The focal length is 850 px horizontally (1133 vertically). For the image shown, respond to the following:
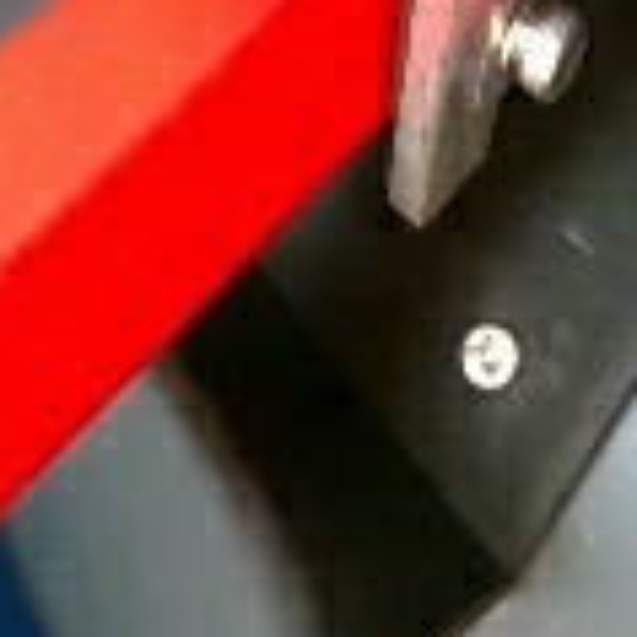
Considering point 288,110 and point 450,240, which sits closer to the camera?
point 288,110

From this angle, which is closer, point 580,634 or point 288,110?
point 288,110

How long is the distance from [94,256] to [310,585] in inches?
2.00

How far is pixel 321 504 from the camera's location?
0.15m

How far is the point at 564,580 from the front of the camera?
175 millimetres

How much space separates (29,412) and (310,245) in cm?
9.5

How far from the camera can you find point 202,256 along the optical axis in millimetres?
123

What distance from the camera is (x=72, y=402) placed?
0.379 ft

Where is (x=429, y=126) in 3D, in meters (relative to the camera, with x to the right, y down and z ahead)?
(0.017, -0.022, 0.128)

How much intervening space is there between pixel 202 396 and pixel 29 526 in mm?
135

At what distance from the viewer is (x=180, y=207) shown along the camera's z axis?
0.12 metres

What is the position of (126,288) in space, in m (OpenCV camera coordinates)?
(-0.026, -0.003, 0.115)

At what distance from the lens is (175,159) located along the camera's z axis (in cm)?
11.3

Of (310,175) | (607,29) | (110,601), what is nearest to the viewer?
(310,175)

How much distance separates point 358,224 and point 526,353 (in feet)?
0.14

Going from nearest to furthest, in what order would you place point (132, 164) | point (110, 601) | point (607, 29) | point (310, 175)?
point (132, 164) < point (310, 175) < point (607, 29) < point (110, 601)

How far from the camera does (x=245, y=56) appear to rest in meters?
0.12

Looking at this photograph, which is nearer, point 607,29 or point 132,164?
point 132,164

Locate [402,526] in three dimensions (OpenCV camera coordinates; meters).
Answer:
(0.015, 0.029, 0.160)

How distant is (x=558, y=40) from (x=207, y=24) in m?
0.05

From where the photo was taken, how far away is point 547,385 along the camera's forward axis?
16.8 cm

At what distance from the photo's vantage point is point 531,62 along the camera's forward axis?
11.6 centimetres

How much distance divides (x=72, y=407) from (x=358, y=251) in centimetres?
8.8
